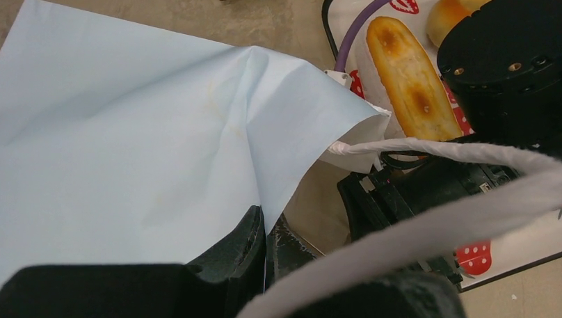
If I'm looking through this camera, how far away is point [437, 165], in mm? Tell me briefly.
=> It's roughly 192 millimetres from the lens.
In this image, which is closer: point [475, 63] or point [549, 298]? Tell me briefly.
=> Should be point [475, 63].
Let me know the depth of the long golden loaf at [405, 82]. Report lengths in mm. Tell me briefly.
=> Approximately 291 millimetres.
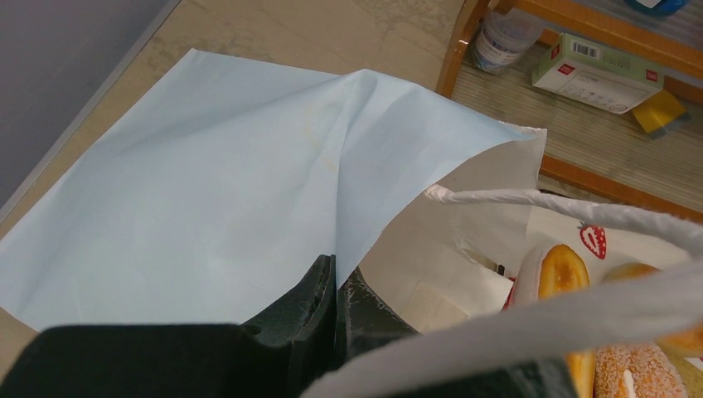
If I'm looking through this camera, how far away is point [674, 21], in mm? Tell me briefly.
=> It's roughly 279 millimetres from the lens.
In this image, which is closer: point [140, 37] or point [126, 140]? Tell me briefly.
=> Should be point [126, 140].
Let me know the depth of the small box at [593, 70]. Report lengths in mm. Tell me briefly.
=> Approximately 365 millimetres.
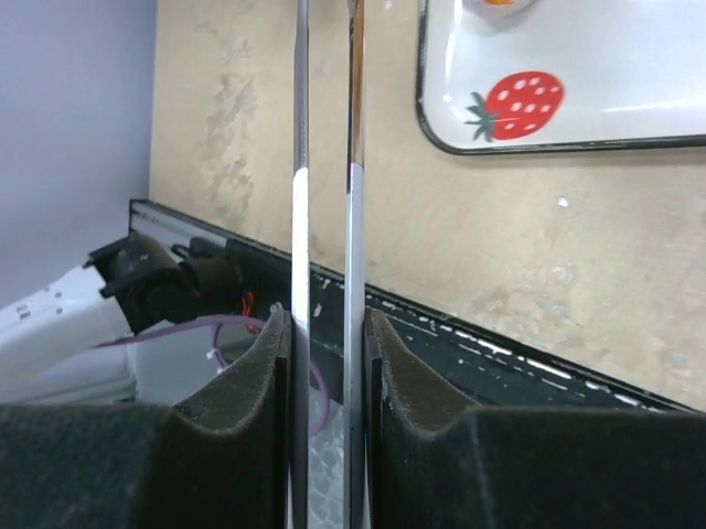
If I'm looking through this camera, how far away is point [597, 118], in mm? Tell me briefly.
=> It's roughly 281 millimetres from the lens.
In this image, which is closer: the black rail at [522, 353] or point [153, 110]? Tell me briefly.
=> Should be the black rail at [522, 353].
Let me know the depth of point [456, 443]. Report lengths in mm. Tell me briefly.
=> Approximately 43 millimetres.
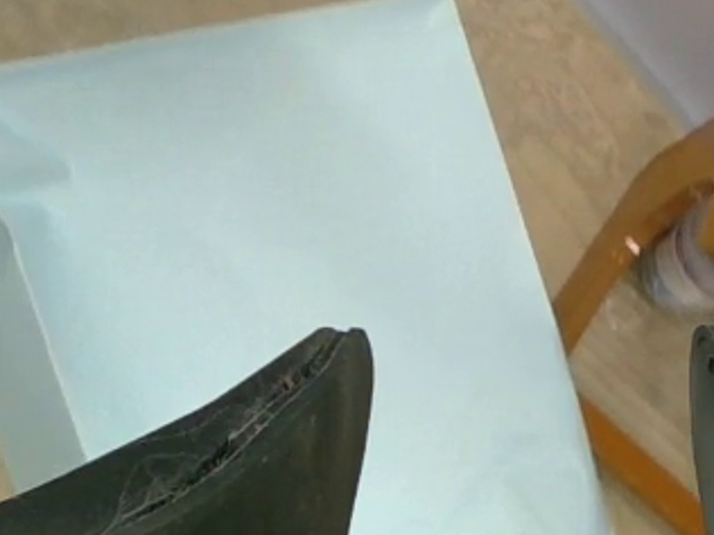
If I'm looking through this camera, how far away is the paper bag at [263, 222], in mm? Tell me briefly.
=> It's roughly 386 millimetres from the lens.
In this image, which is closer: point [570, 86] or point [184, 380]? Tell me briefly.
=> Should be point [184, 380].
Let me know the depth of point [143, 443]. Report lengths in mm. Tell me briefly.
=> Approximately 103 millimetres.
